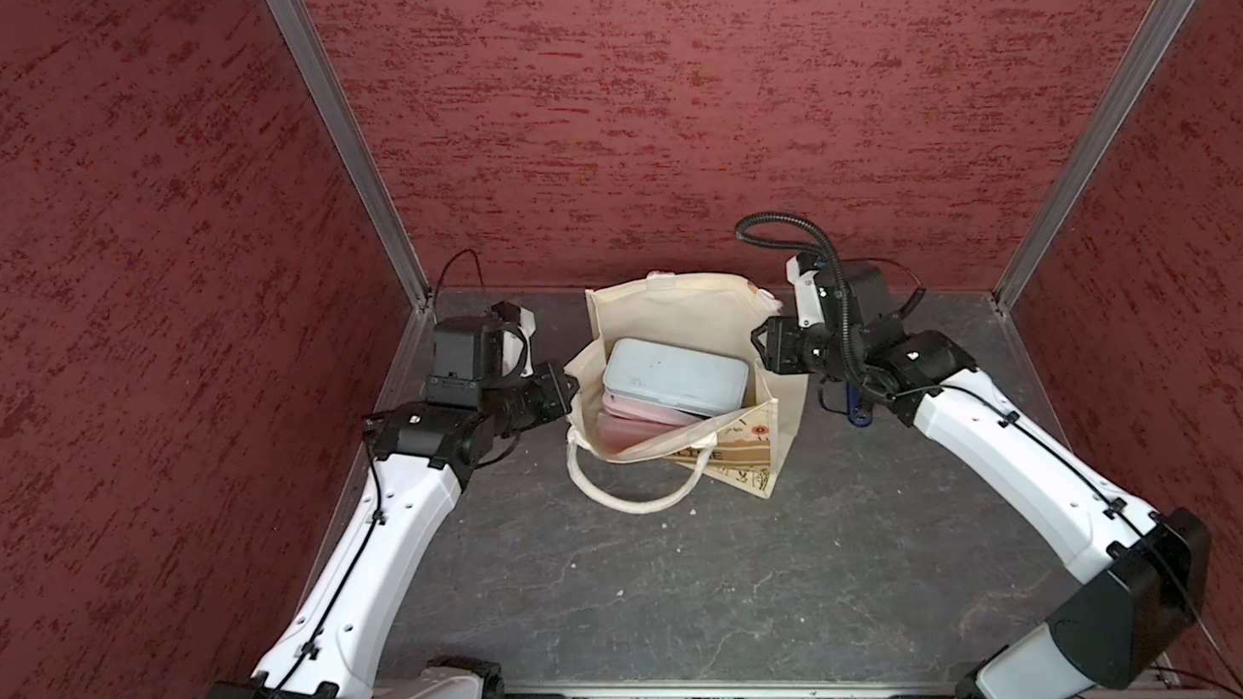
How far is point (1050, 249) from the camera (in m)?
1.131
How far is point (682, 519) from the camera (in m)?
0.928
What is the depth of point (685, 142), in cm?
99.4
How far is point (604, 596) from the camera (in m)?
0.858
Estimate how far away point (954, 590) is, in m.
0.872
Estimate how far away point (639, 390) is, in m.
0.882
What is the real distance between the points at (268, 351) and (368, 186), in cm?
36.0
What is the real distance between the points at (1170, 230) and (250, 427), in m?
1.264
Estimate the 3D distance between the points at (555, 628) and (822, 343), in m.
0.528
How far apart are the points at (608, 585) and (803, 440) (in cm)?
38.0
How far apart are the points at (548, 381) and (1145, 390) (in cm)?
85.6
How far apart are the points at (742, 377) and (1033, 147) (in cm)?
64.1
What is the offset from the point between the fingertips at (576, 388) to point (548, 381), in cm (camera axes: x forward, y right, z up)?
-10.5, -1.3, 1.4
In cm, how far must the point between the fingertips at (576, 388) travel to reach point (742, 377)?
24.0
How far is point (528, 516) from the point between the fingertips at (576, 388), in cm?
27.6
